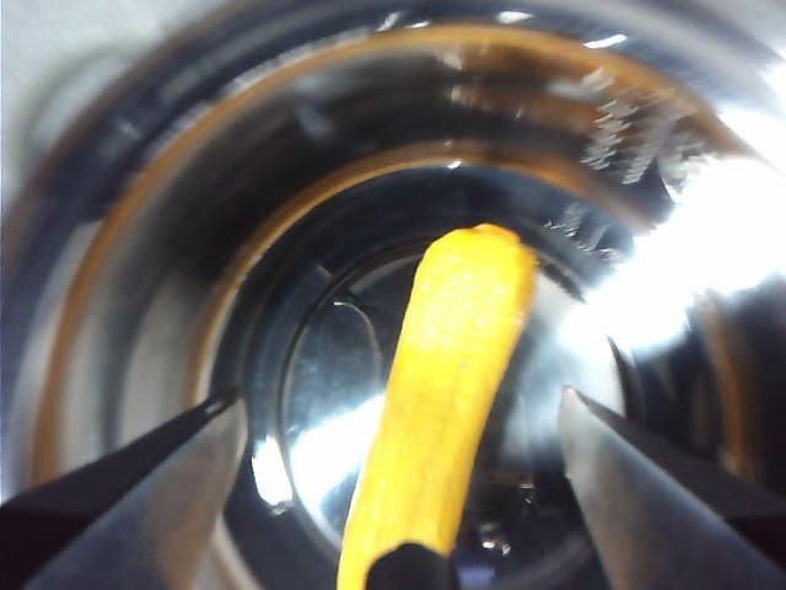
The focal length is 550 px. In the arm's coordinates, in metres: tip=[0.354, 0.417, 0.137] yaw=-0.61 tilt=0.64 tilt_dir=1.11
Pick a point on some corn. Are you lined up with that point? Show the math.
Corn: at (447, 393)
Spot straight below the gripper: (412, 408)
Gap right in the picture ≈ 0.011 m
Gap up in the picture ≈ 0.004 m
Picture right, in the arm's axes = (cos(yaw), sin(yaw)) = (cos(-0.61), sin(-0.61)) = (0.820, -0.573)
Picture up, in the arm's axes = (-sin(yaw), cos(yaw)) = (0.573, 0.820)
Move = gap right × picture right + gap up × picture up = 0.011 × (0.820, -0.573) + 0.004 × (0.573, 0.820) = (0.011, -0.003) m
Target = tip + move = (0.354, 0.417) + (0.011, -0.003) = (0.365, 0.414) m
Distance to move = √(0.011² + (-0.003)²) = 0.011 m
Lined up (within 0.02 m)? 0.011 < 0.02, so yes
